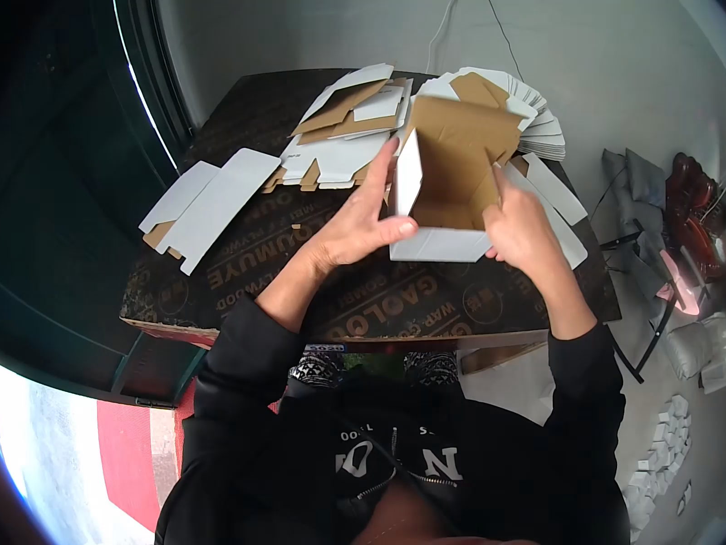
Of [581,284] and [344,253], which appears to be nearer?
[344,253]

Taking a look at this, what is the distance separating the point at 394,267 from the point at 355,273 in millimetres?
55

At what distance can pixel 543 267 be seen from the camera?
22.1cm

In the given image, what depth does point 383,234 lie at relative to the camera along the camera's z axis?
0.242m

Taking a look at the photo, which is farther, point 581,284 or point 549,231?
point 581,284

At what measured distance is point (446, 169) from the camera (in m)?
0.309

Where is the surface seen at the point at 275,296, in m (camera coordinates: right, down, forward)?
(-0.094, 0.026, 0.290)

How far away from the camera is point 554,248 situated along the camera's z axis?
0.220 m

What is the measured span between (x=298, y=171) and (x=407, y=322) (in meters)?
0.295

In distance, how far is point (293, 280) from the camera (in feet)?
0.943

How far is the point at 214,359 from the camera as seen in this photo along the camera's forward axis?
0.916 ft

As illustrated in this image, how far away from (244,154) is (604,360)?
0.652 metres

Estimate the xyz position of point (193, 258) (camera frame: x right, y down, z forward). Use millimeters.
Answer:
(-259, -22, 369)

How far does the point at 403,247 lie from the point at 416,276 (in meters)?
0.076

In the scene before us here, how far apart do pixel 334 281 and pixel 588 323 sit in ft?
1.062

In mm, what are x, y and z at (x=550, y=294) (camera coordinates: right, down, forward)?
(179, 21, 225)

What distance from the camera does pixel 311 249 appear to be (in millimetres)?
288

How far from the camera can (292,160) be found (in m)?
0.456

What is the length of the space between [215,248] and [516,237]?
413mm

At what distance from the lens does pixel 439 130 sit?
24.9 centimetres
